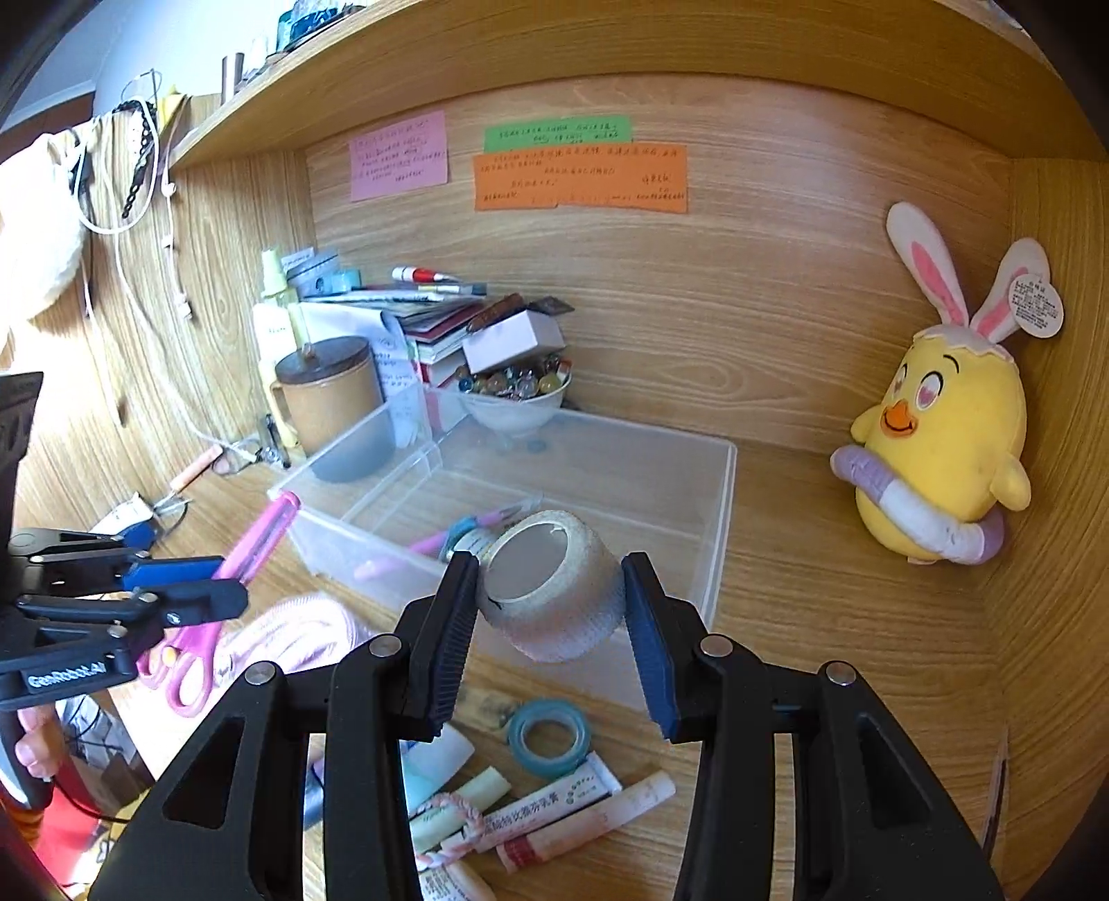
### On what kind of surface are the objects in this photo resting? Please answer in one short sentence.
The objects are resting on a wooden desk with a light brown grain.

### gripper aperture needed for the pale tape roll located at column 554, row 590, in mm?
36 mm

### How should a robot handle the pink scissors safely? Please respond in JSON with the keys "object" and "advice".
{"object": "pink scissors", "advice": "Keep the blades closed, grip them firmly, and point the tips away from people."}

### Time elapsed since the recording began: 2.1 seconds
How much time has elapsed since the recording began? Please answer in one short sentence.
The time elapsed since the recording began is 2.1 seconds.

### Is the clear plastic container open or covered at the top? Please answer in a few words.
Open at the top

